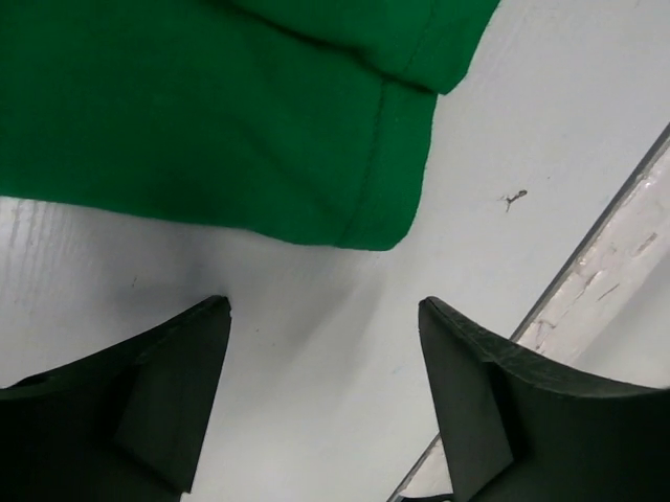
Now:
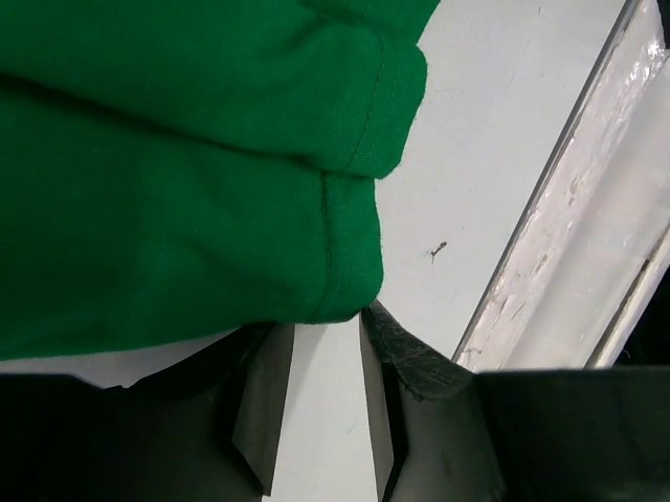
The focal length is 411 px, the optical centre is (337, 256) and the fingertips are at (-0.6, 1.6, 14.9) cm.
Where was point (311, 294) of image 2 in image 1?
[345, 199]
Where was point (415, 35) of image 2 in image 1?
out of view
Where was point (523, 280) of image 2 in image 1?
[620, 257]
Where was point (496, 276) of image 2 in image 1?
[586, 245]
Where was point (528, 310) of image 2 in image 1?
[622, 293]
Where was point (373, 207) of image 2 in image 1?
[428, 126]
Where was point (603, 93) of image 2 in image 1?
out of view
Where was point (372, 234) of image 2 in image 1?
[419, 154]
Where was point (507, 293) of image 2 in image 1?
[596, 267]
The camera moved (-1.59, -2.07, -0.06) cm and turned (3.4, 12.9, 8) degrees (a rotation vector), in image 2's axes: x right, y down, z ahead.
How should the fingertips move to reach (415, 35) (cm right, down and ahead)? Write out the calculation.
In image 1: out of view, so can't triangulate
Estimated depth ≈ 13.0 cm
Right of the camera = (x − centre x) × depth ÷ focal length = (415 − 337) × 13.0 ÷ 411 = 2.5 cm
Down from the camera = (y − centre y) × depth ÷ focal length = (35 − 256) × 13.0 ÷ 411 = -7.0 cm
Offset = (right, down, depth) − fingertips = (2.5, -7.0, 13.0) − (-0.6, 1.6, 14.9) = (3.1, -8.6, -1.9) cm
Between the fingers? no
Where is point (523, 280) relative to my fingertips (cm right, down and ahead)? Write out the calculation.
In image 1: (620, 257)
Lens distortion: small
With the camera's turn undone = (620, 257) rotated by (-3.4, -12.9, -8) degrees = (500, 251)
Shift in y = 251 − 280 = -29 px
Pixels from centre = 251 − 256 = -5 px
Depth = (focal length × move down − pixels from centre × move ahead) ÷ shift = (411 × (-2.07) − (-5) × (-0.06)) ÷ (-29) = (-850.77 − 0.3) ÷ (-29) = -851.07 ÷ (-29) = 29.3 cm
Right of the camera = (x − centre x) × depth ÷ focal length = (523 − 337) × 29.3 ÷ 411 = 13.3 cm
Down from the camera = (y − centre y) × depth ÷ focal length = (280 − 256) × 29.3 ÷ 411 = 1.7 cm
Offset = (right, down, depth) − fingertips = (13.3, 1.7, 29.3) − (-0.6, 1.6, 14.9) = (13.9, 0.1, 14.4) cm
Between the fingers? no
